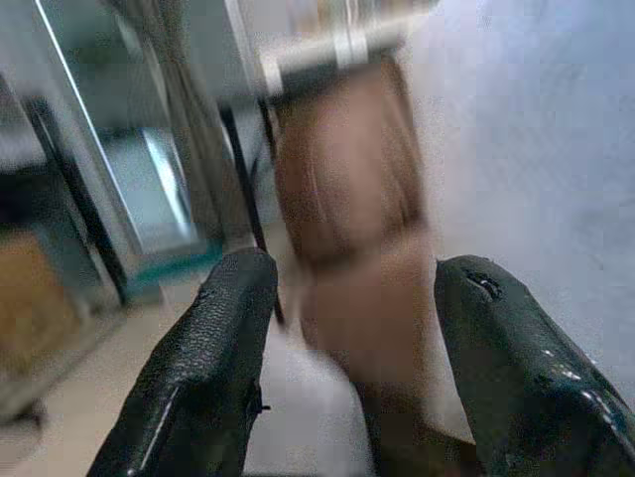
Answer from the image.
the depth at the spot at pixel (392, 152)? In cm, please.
About 78.9 centimetres.
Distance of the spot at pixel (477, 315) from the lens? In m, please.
Roughly 0.076 metres from the viewpoint.
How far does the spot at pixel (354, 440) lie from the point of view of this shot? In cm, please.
I'd estimate 42.1 centimetres.
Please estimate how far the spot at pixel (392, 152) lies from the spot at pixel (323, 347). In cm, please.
Just about 41.6 centimetres.
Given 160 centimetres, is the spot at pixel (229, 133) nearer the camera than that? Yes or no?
yes
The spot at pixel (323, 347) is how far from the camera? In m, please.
Roughly 0.557 metres from the viewpoint.
